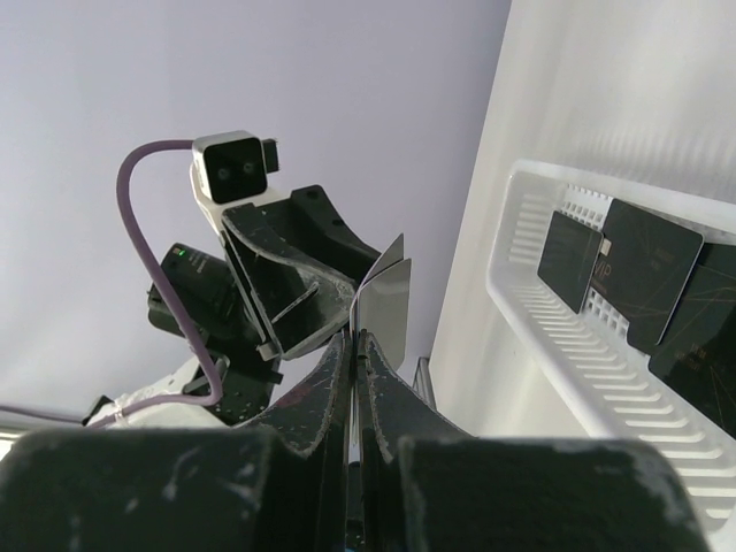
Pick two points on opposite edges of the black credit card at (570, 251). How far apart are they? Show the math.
True size ≈ 5.2 cm
Opposite edges: (558, 293), (579, 222)
Apparent size = sqrt((579 - 558)^2 + (293 - 222)^2) = 74 px
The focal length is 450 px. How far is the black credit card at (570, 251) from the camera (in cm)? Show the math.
Depth = focal length * true size / apparent size = 450 * 5.2 / 74 = 31.6 cm
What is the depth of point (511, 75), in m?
0.52
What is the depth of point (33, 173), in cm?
70.0
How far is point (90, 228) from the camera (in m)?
0.73
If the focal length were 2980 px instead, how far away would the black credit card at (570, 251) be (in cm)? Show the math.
Depth = focal length * true size / apparent size = 2980 * 5.2 / 74 = 209.4 cm
